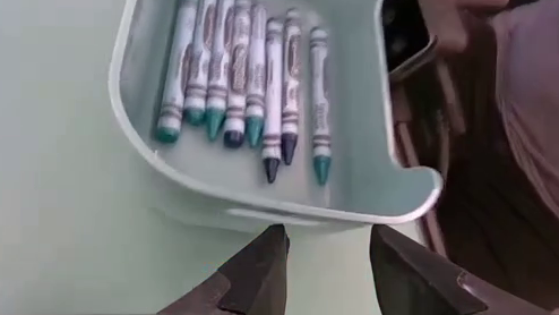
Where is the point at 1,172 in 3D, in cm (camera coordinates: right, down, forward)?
(-9.6, 0.5, 12.9)

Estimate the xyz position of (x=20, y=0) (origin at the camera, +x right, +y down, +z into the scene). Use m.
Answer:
(-0.101, -0.061, 0.150)

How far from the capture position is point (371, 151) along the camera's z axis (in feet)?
0.525

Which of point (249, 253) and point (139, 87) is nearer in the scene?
point (249, 253)

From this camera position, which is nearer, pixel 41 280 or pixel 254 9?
pixel 41 280

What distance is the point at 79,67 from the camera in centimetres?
15.1

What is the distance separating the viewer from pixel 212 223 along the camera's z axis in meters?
0.150

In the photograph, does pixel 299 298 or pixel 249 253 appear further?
pixel 299 298

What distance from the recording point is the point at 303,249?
168mm

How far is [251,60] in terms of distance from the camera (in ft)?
0.573

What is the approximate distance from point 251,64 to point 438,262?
0.416 ft

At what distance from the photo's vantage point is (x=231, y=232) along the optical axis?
0.156m

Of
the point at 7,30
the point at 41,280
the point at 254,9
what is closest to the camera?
the point at 41,280

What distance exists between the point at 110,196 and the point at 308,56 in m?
0.116

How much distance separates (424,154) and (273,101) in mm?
93

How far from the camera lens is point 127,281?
134 millimetres

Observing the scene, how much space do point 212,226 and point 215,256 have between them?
13 mm

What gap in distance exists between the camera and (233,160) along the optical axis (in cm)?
16.4

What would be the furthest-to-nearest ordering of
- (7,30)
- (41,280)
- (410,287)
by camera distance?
(7,30) > (41,280) > (410,287)

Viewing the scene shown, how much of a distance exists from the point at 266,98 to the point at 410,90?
0.278ft

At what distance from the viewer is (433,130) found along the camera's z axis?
0.195 metres

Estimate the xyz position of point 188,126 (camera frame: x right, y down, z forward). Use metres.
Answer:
(-0.039, -0.013, 0.160)

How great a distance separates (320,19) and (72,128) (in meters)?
0.133
